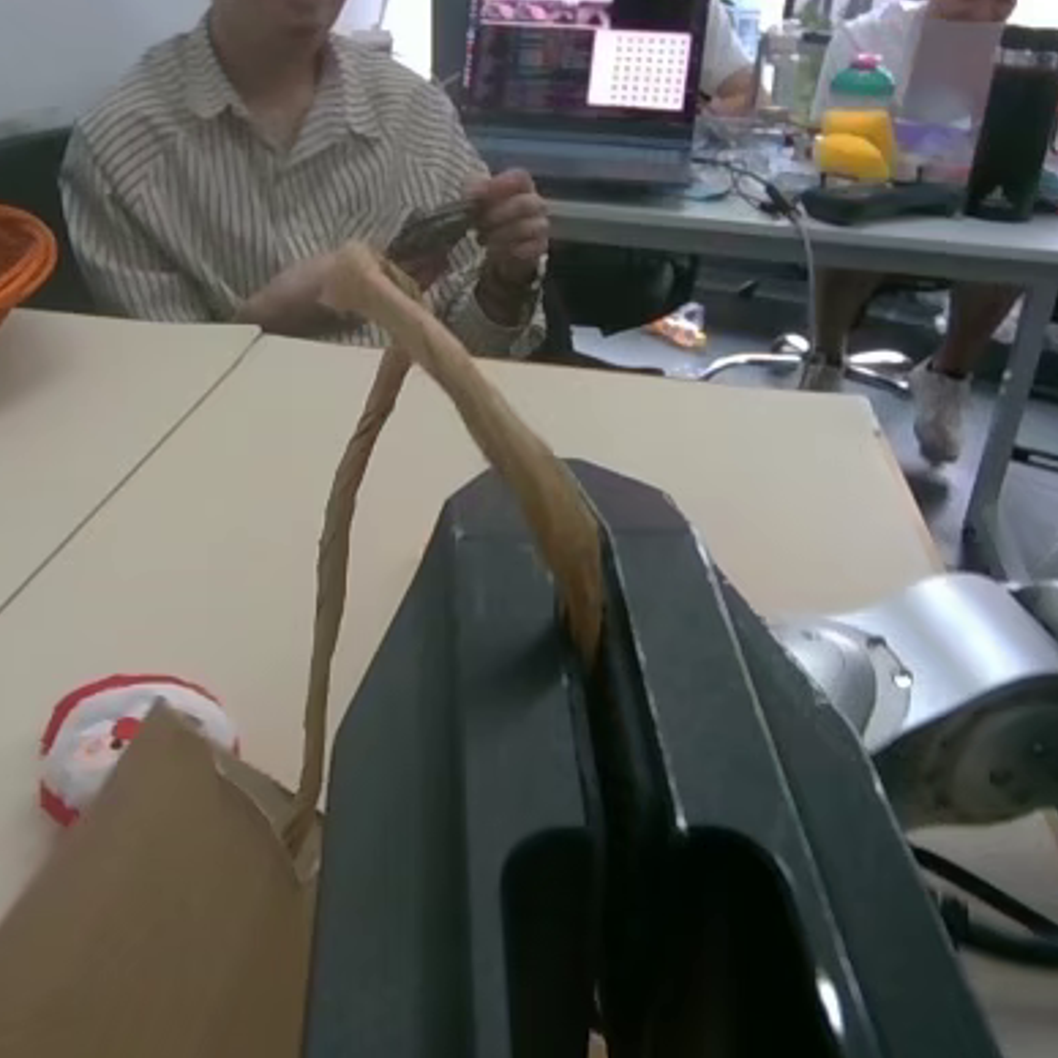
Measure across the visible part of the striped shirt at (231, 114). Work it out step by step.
Actual size ~ 22.4 cm
Endpoints: (192, 34), (302, 257)
Size in the image = sqrt((302 - 192)**2 + (257 - 34)**2) = 249 px
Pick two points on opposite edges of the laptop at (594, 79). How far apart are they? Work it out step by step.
Actual size ~ 28.8 cm
Endpoints: (464, 70), (695, 86)
Size in the image = sqrt((695 - 464)**2 + (86 - 70)**2) = 232 px
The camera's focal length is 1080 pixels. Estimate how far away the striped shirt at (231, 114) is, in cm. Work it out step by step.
Depth = focal length * actual size / size in the image = 1080 * 22.4 / 249 = 97.2 cm
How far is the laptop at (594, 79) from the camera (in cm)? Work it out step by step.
Depth = focal length * actual size / size in the image = 1080 * 28.8 / 232 = 134.1 cm
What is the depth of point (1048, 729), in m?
0.28
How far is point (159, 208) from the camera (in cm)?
97.4
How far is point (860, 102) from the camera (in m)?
1.32
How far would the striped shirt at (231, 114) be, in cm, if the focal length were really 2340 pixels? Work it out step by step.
Depth = focal length * actual size / size in the image = 2340 * 22.4 / 249 = 210.5 cm
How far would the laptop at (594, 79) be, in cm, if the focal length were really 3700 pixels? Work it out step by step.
Depth = focal length * actual size / size in the image = 3700 * 28.8 / 232 = 459.3 cm
